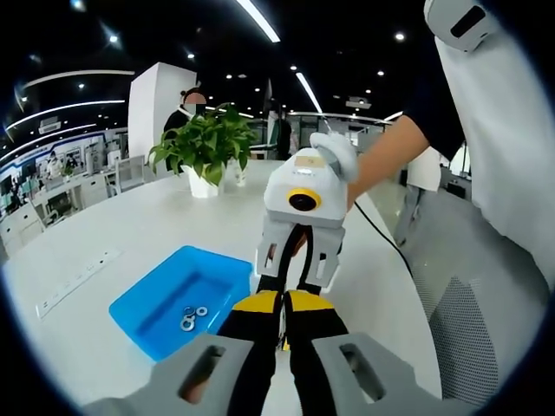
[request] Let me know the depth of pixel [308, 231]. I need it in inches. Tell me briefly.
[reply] Approximately 7.4 in.
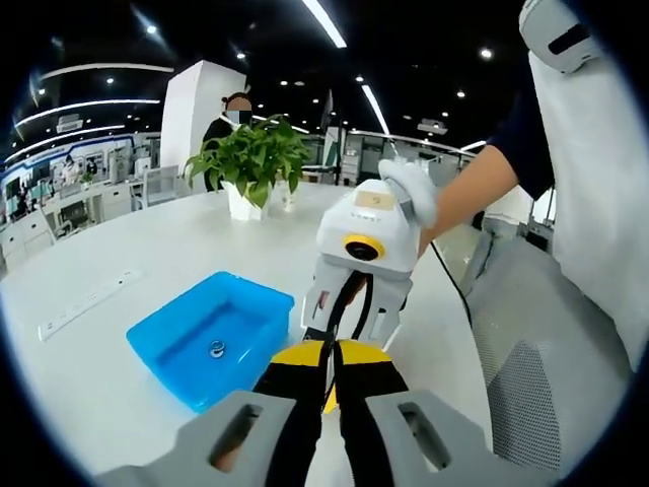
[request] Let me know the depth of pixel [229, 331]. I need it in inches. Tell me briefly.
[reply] Approximately 9.1 in.
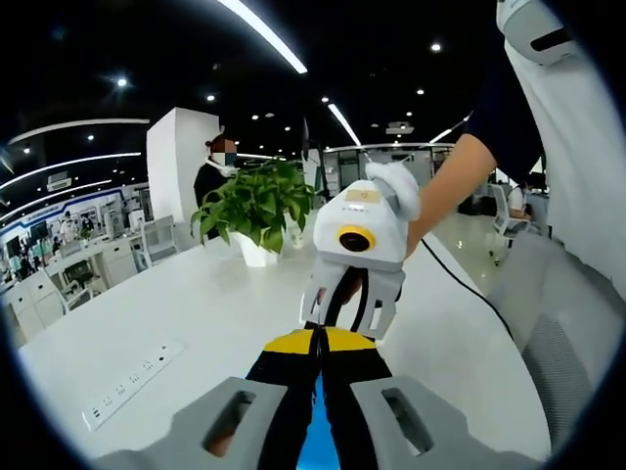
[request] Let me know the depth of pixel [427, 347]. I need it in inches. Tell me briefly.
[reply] Approximately 9.9 in.
